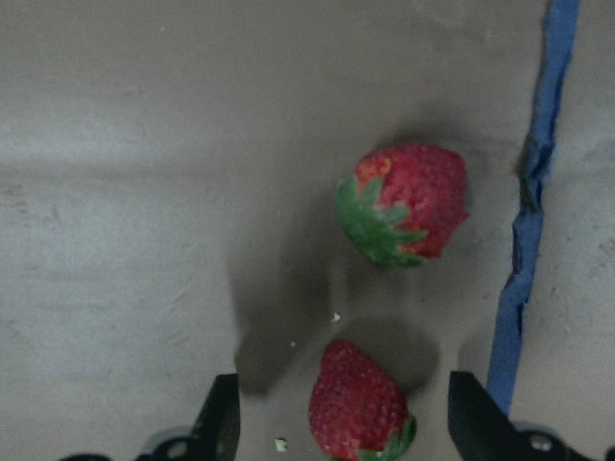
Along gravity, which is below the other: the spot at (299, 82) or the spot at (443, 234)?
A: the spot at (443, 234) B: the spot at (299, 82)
B
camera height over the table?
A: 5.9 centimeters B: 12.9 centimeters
B
